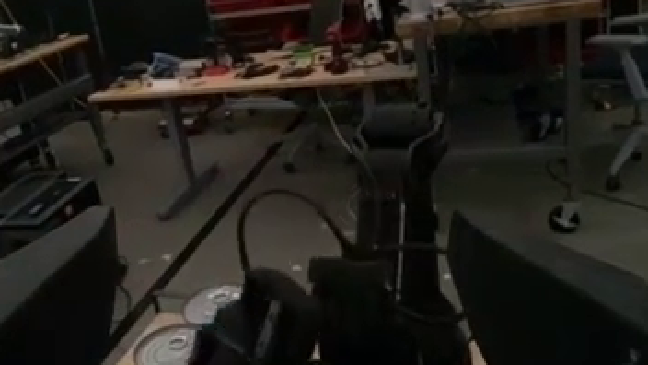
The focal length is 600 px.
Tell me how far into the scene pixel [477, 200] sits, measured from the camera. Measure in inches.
approx. 125.5 in

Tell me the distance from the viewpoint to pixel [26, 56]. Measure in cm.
approx. 351.6 cm

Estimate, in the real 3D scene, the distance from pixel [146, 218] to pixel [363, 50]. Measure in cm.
approx. 155.4 cm

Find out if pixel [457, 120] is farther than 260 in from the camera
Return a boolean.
false

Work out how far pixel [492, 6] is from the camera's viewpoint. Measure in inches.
approx. 98.4 in

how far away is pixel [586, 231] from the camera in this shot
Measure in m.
approx. 2.845 m

